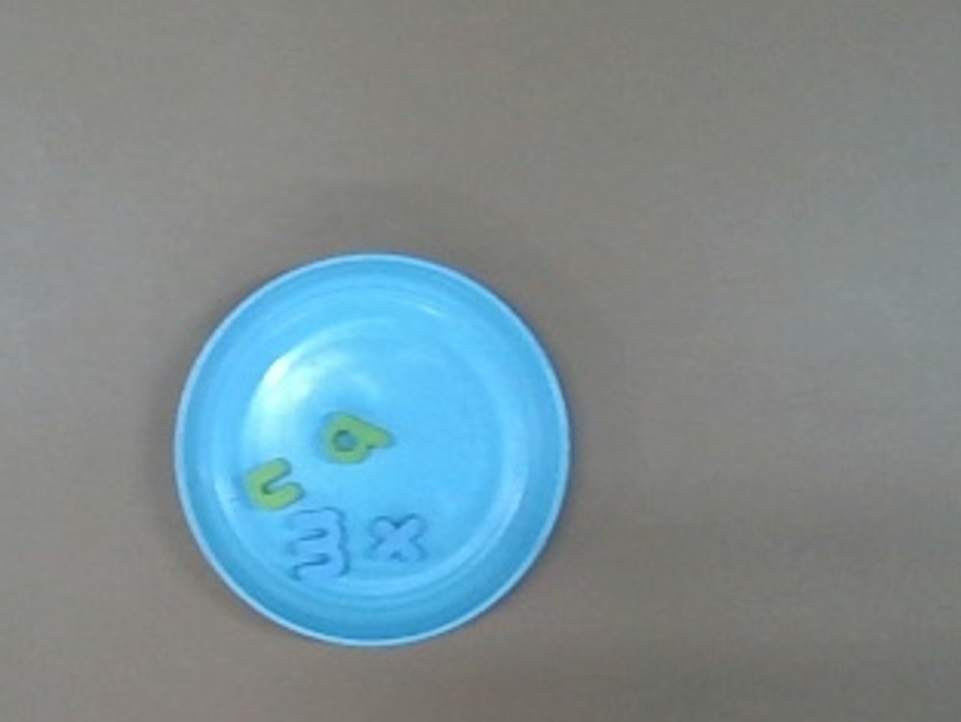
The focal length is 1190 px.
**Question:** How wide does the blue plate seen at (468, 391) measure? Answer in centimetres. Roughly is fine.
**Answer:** roughly 20 cm

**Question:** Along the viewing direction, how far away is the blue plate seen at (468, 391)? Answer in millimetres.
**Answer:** The camera is 622 mm from the blue plate seen at (468, 391).

